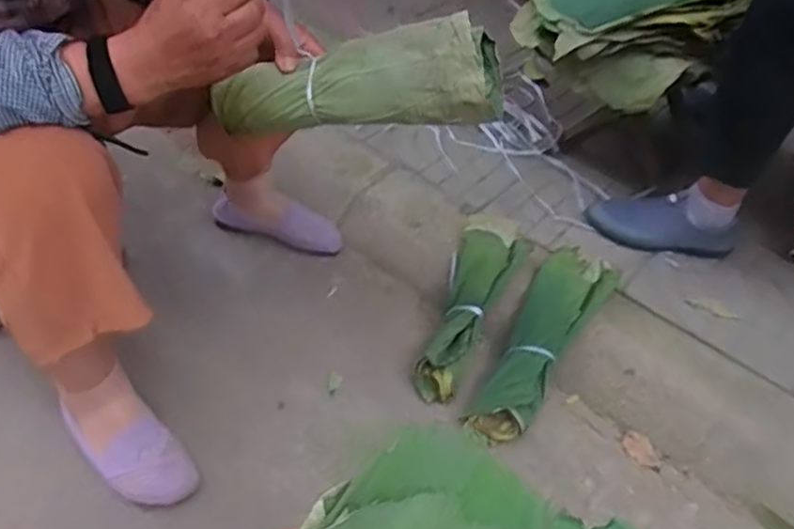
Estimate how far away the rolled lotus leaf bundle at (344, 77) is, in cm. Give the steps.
Edge pixels: (218, 122), (498, 60)
True size ≈ 30.8 cm
Size in pixels = sqrt((498 - 218)^2 + (122 - 60)^2) = 287 px
Focal length ≈ 680 px
Depth = focal length * true size / size in pixels = 680 * 30.8 / 287 = 73.0 cm
